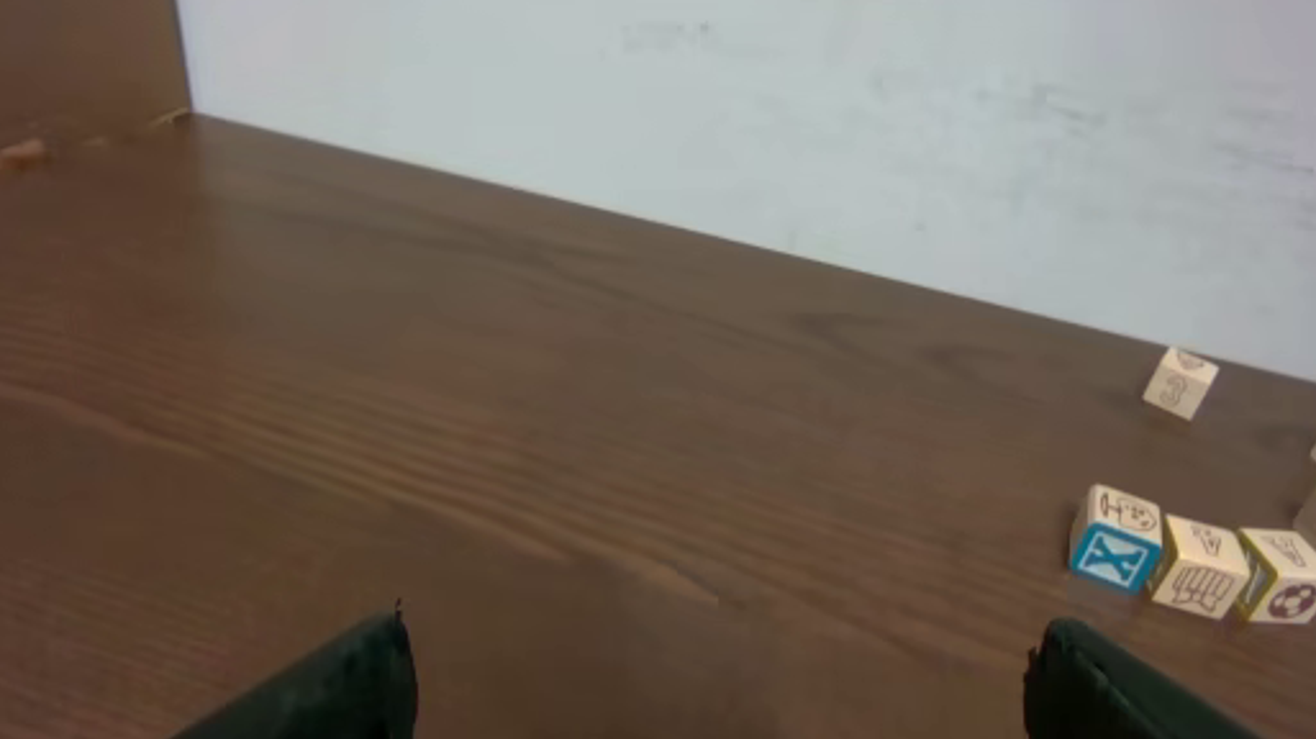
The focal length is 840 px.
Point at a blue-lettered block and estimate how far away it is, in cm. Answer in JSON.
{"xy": [1114, 529], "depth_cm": 35.7}
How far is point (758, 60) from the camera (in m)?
0.558
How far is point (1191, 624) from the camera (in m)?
0.358
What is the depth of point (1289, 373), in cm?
58.3
